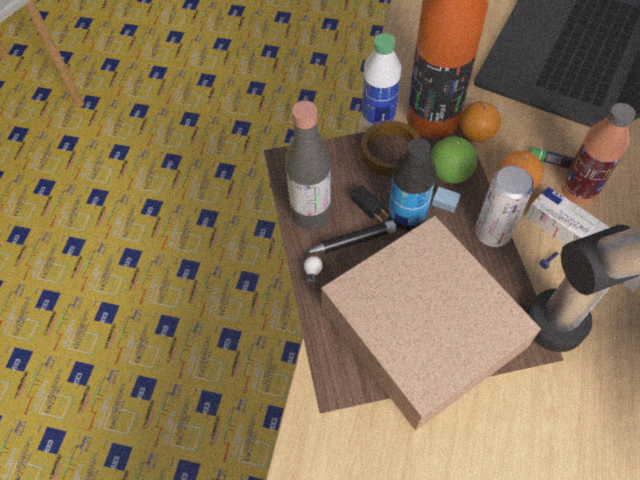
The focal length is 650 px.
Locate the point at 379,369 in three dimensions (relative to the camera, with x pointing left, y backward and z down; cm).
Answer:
(-7.4, -80.9, 16.2)

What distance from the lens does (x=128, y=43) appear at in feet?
7.629

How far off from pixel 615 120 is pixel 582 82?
274 millimetres

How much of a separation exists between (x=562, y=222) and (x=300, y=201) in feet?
1.224

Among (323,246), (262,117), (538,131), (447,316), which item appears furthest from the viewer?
(262,117)

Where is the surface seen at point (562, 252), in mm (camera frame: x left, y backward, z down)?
(-275, -735, 14)

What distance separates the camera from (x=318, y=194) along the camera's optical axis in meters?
0.892

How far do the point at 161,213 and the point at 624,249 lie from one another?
1532 mm

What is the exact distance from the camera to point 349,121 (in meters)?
2.121

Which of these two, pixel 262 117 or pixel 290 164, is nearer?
pixel 290 164

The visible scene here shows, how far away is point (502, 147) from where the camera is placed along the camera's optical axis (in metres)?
1.038

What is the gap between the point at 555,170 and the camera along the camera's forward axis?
1.013m

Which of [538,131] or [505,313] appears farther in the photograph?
[538,131]

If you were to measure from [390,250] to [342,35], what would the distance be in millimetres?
1633

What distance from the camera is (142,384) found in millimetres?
1691

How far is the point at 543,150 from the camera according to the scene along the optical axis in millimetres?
1011

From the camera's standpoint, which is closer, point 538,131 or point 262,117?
point 538,131

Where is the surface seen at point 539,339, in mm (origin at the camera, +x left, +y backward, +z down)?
(-289, -855, 131)

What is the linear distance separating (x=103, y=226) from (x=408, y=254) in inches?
51.93

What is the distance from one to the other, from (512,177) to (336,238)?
0.848 feet

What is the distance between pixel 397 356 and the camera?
0.795 meters

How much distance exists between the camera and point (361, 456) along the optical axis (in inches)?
31.60

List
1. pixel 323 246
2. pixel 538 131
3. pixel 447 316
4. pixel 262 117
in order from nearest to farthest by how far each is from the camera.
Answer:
pixel 447 316 < pixel 323 246 < pixel 538 131 < pixel 262 117
